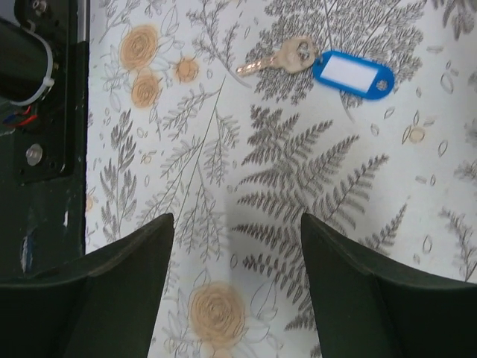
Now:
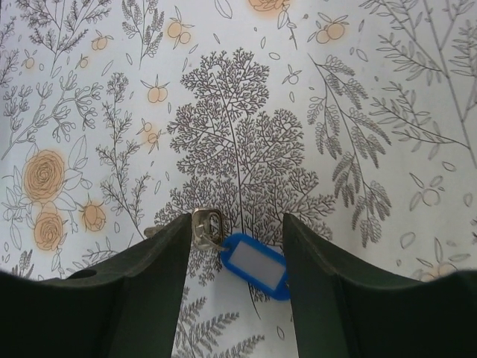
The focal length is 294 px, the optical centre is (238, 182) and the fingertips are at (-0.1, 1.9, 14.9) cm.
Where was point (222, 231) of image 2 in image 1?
[312, 56]
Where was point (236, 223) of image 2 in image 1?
[325, 46]
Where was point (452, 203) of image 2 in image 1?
out of view
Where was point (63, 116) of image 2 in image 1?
out of view
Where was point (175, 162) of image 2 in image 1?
[263, 8]
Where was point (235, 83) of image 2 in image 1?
out of view
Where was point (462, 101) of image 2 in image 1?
out of view
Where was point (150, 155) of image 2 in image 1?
[239, 8]
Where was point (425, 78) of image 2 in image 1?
out of view
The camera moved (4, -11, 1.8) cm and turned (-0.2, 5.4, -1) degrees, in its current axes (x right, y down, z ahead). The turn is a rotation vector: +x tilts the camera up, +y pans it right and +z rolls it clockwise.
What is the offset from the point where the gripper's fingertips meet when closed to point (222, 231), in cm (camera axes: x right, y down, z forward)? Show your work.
Same point in image 1: (312, 56)
Lens distortion: small
Without the rotation = (312, 56) rotated by (0.2, -5.4, 1) degrees = (285, 58)
Shift in y = 58 - 231 = -173 px
Pixels from centre = 58 - 182 = -124 px
Depth = (focal length · move down - pixels from centre · move ahead) / shift = (294 · (-11) - (-124) · 1.8) / (-173) = (-3234 - (-223.2)) / (-173) = -3010.8 / (-173) = 17.4 cm
Right of the camera = (x - centre x) · depth / focal length = (222 - 238) · 17.4 / 294 = -0.9 cm
Down from the camera = (y - centre y) · depth / focal length = (231 - 182) · 17.4 / 294 = 2.9 cm
Offset = (right, down, depth) - fingertips = (-0.9, 2.9, 17.4) - (-0.1, 1.9, 14.9) = (-0.8, 1.0, 2.5) cm
Between the fingers? no
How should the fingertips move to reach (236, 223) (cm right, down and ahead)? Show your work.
Same point in image 1: (325, 46)
Lens distortion: small
Without the rotation = (325, 46) rotated by (0.2, -5.4, 1) degrees = (298, 49)
Shift in y = 49 - 223 = -174 px
Pixels from centre = 49 - 182 = -133 px
Depth = (focal length · move down - pixels from centre · move ahead) / shift = (294 · (-11) - (-133) · 1.8) / (-174) = (-3234 - (-239.4)) / (-174) = -2994.6 / (-174) = 17.2 cm
Right of the camera = (x - centre x) · depth / focal length = (236 - 238) · 17.2 / 294 = -0.1 cm
Down from the camera = (y - centre y) · depth / focal length = (223 - 182) · 17.2 / 294 = 2.4 cm
Offset = (right, down, depth) - fingertips = (-0.1, 2.4, 17.2) - (-0.1, 1.9, 14.9) = (0.0, 0.5, 2.3) cm
Between the fingers? no
